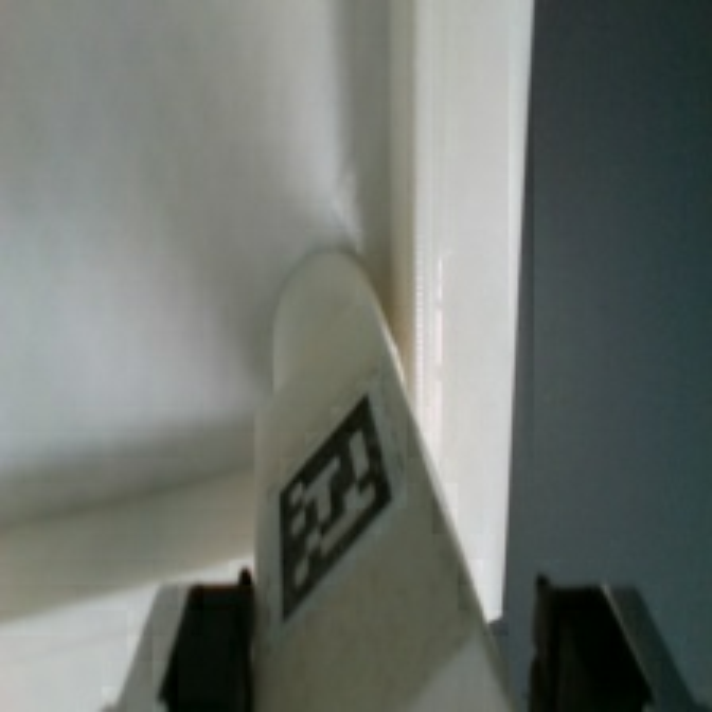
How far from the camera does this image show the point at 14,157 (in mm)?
122

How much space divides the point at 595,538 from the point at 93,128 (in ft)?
0.589

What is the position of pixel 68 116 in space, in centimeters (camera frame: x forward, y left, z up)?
(12.2, 7.1, 3.2)

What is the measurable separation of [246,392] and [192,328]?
0.71 inches

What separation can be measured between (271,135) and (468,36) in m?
0.052

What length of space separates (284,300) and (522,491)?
0.306ft

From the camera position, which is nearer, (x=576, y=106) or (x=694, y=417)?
(x=576, y=106)

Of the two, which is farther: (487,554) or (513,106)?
(487,554)

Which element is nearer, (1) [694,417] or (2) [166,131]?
(2) [166,131]

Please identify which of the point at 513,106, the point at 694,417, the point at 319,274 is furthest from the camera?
the point at 694,417

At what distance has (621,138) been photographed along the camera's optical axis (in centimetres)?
15.5

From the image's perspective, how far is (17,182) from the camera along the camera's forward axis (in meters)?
0.123

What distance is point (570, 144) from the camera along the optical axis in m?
0.152

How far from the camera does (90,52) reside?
0.120m

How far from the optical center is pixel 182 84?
0.125 meters

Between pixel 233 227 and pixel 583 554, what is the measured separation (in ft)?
0.466

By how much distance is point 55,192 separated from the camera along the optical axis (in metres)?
0.125

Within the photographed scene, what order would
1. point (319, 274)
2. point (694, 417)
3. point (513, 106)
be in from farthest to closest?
point (694, 417) → point (319, 274) → point (513, 106)

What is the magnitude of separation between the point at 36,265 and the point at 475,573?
4.93 inches

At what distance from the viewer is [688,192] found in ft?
0.536

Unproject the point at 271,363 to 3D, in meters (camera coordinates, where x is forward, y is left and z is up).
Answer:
(0.143, 0.026, -0.002)

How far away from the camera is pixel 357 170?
137 millimetres

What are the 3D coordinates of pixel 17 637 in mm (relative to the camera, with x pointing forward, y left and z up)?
(123, 84, -40)
